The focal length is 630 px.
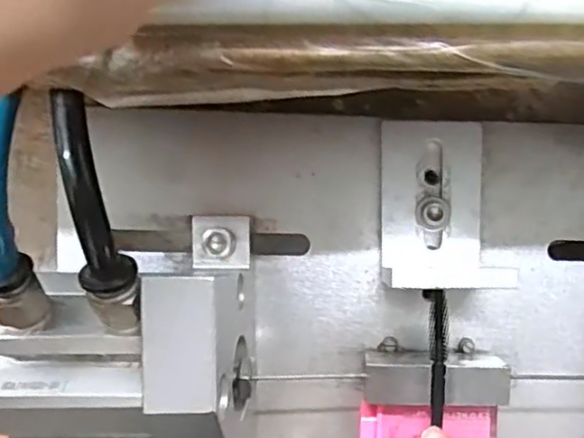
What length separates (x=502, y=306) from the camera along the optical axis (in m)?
0.229

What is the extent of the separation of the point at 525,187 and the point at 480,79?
7.9 cm

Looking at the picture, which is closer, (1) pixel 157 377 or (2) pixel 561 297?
(1) pixel 157 377

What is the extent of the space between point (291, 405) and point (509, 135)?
0.132 m

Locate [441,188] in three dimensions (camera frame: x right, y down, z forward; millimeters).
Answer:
(56, -11, 228)

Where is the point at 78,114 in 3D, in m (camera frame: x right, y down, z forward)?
(-0.054, -0.027, 0.180)

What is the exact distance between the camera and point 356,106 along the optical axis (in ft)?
0.838

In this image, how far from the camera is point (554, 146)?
0.761 ft

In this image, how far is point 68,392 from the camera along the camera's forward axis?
178 millimetres

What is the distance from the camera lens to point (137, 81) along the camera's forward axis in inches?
6.84

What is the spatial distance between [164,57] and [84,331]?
0.080 metres

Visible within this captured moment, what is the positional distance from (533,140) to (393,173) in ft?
0.183

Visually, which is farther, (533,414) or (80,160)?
(533,414)

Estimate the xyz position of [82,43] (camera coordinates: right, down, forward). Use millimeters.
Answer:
(-34, -29, 115)

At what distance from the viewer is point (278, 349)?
239 mm

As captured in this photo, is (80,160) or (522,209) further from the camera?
(522,209)

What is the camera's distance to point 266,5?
15.6 cm

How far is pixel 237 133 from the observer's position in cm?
24.9

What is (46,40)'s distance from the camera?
0.106 m

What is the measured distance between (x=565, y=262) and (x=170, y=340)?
0.148 metres

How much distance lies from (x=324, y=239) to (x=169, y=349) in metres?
0.084
